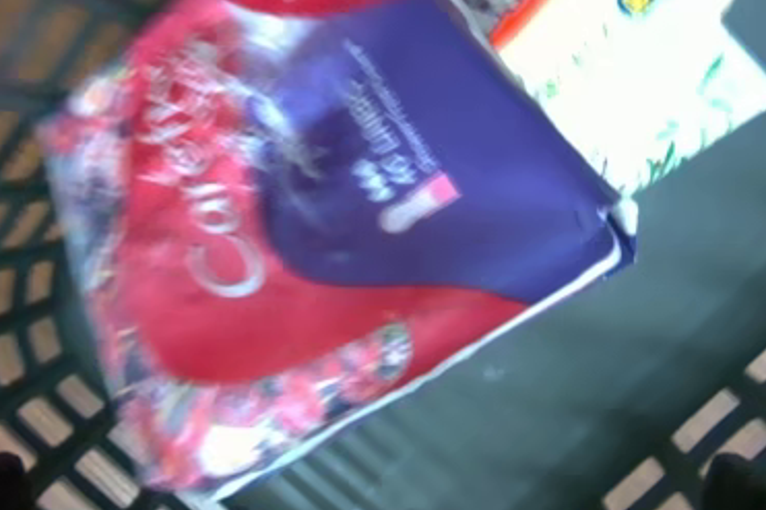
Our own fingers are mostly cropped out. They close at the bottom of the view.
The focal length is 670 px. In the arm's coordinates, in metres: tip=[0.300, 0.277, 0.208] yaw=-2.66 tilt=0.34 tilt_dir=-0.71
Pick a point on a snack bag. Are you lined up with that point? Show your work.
Snack bag: pixel (333, 207)
Where the gripper would land: (375, 381)
Offset right in the picture ≈ -0.011 m
Offset up in the picture ≈ 0.035 m
Picture right, in the arm's axes = (cos(yaw), sin(yaw)) = (cos(-2.66), sin(-2.66)) = (-0.886, -0.463)
Picture up, in the arm's axes = (-sin(yaw), cos(yaw)) = (0.463, -0.886)
Move = offset right × picture right + offset up × picture up = -0.011 × (-0.886, -0.463) + 0.035 × (0.463, -0.886) = (0.026, -0.026) m
Goal = tip + move = (0.300, 0.277) + (0.026, -0.026) = (0.326, 0.251) m
Distance to move = √(0.026² + (-0.026)²) = 0.037 m
Lined up (within 0.02 m)? 0.037 ≥ 0.02, so no
